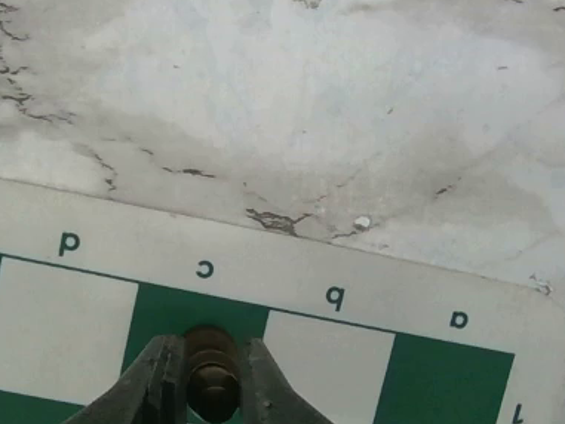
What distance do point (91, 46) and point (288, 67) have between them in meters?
0.05

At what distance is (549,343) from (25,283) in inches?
5.98

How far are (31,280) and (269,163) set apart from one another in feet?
0.24

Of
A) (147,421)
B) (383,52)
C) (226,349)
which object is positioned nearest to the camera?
(147,421)

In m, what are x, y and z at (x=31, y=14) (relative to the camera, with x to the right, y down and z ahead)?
(-0.066, -0.052, 0.169)

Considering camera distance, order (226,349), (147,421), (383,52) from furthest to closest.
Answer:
1. (383,52)
2. (226,349)
3. (147,421)

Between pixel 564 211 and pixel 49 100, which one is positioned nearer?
pixel 49 100

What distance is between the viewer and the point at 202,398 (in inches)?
5.59

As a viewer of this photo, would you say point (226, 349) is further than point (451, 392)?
No

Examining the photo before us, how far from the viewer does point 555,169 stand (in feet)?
0.64

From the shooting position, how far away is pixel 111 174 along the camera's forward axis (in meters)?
0.17

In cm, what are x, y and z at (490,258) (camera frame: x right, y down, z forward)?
(6.0, 1.4, 19.1)

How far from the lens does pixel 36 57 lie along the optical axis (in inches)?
6.66

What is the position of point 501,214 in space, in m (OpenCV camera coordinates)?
(0.063, 0.001, 0.191)

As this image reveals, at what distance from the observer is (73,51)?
0.560 ft

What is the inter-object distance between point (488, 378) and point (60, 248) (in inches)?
5.08

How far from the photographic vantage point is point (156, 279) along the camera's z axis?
17.5 cm

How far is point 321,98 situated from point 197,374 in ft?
0.27

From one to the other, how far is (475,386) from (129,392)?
0.12 m

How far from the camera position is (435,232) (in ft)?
0.62

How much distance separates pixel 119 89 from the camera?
0.17m

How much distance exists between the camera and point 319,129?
18.2 cm

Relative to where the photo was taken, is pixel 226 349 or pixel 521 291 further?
pixel 521 291
